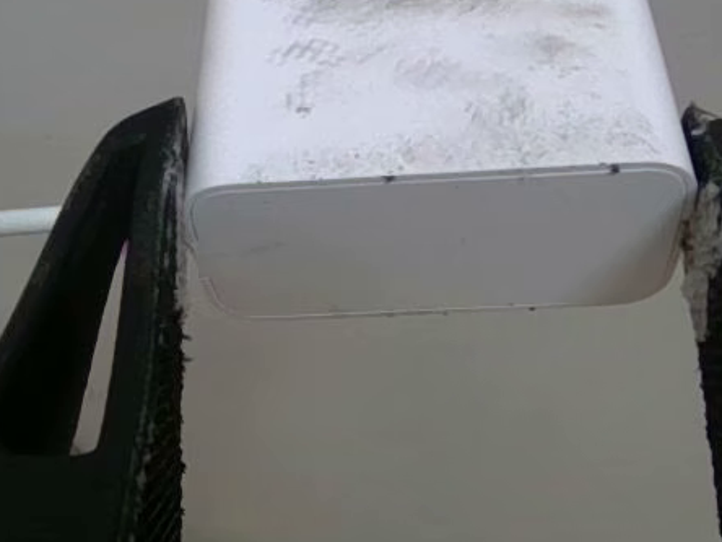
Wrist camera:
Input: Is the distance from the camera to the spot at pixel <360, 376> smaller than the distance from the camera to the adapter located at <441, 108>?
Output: No.
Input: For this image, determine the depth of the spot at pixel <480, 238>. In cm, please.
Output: 12.4 centimeters or so.
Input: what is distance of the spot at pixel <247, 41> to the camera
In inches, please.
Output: It's about 5.1 inches away.
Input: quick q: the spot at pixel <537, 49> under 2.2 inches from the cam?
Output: No.
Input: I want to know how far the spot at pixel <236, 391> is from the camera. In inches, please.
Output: Approximately 19.0 inches.
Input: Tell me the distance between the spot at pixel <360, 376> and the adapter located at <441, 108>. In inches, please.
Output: I'd say 13.6 inches.
